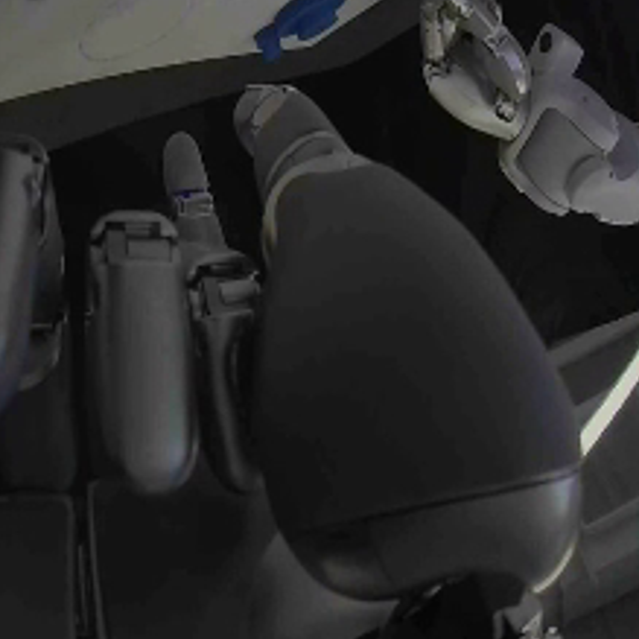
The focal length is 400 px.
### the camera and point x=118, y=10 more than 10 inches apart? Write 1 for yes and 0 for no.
0

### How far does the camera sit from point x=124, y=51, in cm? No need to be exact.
~18 centimeters

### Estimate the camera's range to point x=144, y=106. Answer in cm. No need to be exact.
~30 centimeters

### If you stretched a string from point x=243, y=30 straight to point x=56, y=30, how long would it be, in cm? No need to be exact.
~16 centimeters

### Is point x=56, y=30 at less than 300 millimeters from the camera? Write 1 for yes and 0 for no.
1

